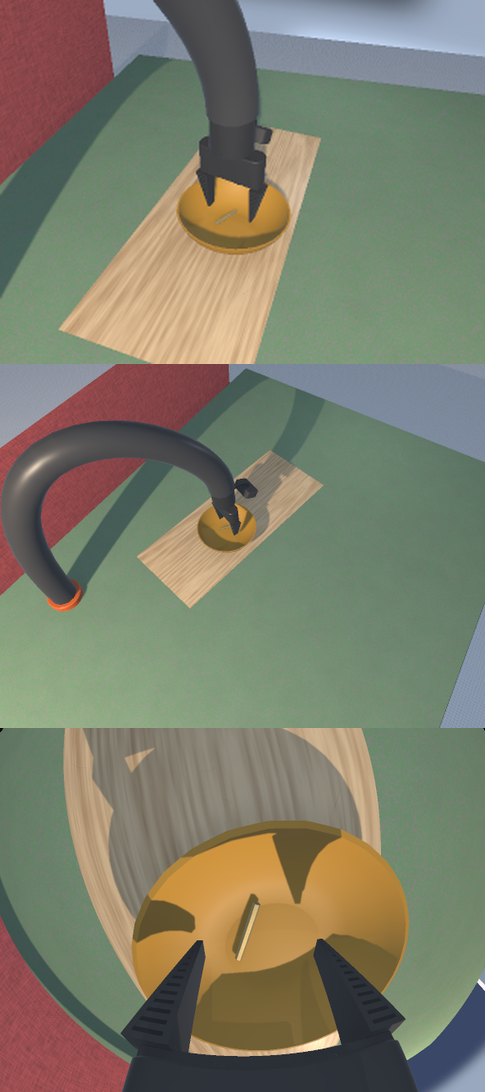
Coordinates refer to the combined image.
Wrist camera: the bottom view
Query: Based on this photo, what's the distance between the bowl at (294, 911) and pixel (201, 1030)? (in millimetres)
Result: Approx. 117 millimetres.
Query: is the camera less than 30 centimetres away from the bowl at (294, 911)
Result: Yes.
